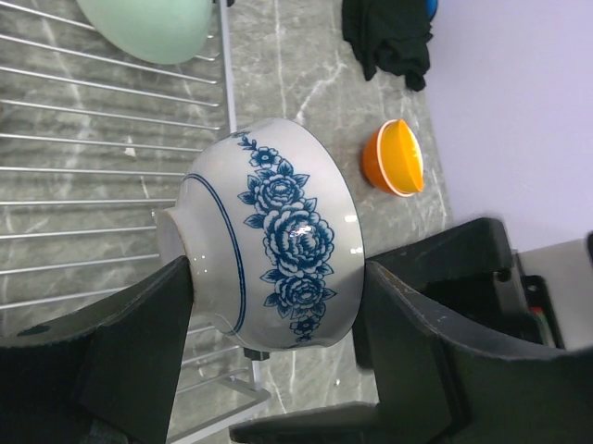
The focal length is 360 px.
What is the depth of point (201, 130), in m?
0.393
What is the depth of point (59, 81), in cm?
30.9
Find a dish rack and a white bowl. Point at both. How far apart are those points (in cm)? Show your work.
Dish rack: pixel (111, 168), depth ≈ 33.0 cm
White bowl: pixel (277, 213), depth ≈ 13.2 cm
Offset in the image plane ≈ 16.8 cm
Depth offset = 33.0 - 13.2 = 19.8 cm
Straight-line distance = √(offset in the image plane² + depth offset²) = √(16.8² + 19.8²) = 26.0 cm
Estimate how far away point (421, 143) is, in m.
0.697
